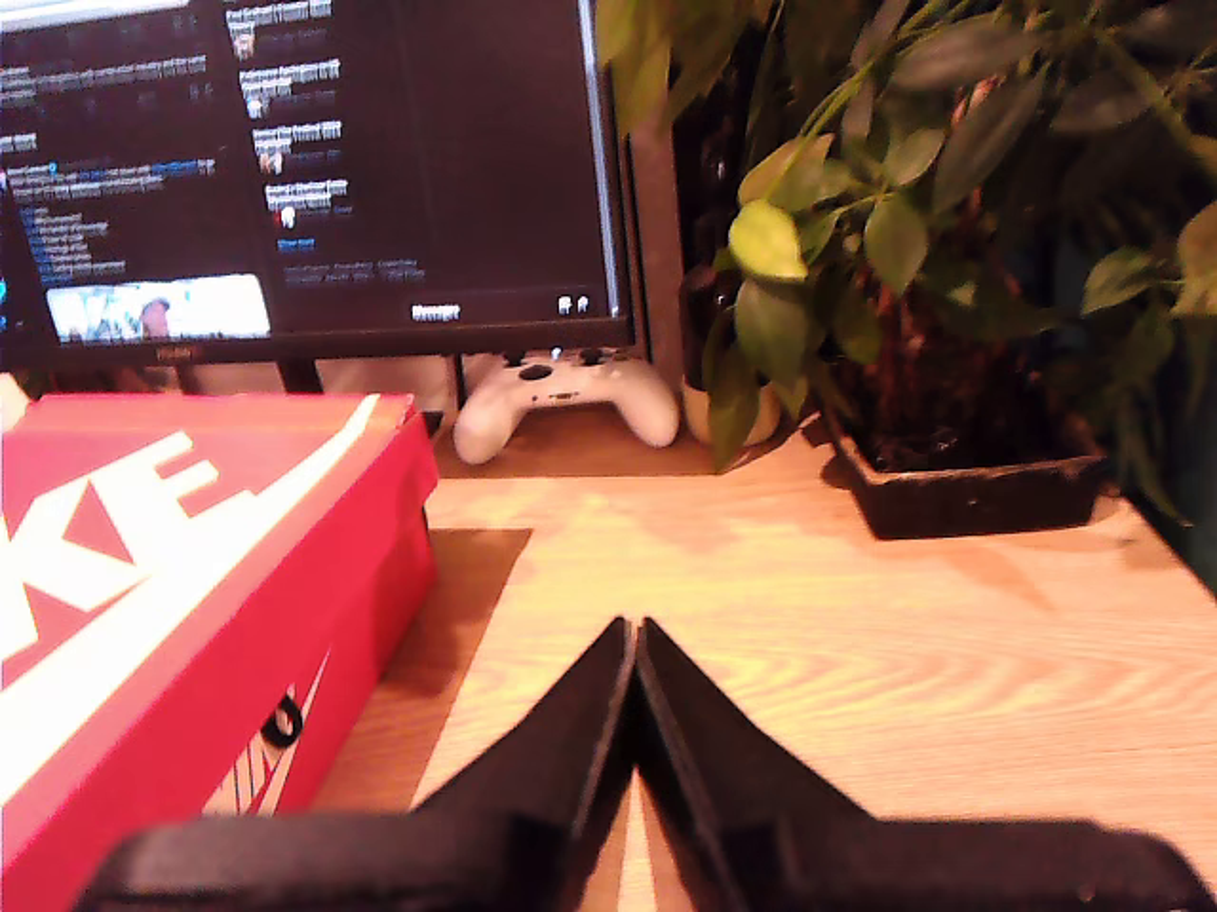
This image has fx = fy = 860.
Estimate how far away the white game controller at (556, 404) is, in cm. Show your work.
Real size ≈ 15.0 cm
Opposite edges: (459, 414), (673, 394)
Size in the image = √((673 - 459)² + (414 - 394)²) = 215 px
Distance = focal length × real size / size in the image = 860 × 15.0 / 215 = 60.0 cm
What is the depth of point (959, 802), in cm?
32.1
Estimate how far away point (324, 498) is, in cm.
35.8
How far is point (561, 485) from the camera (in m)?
0.57
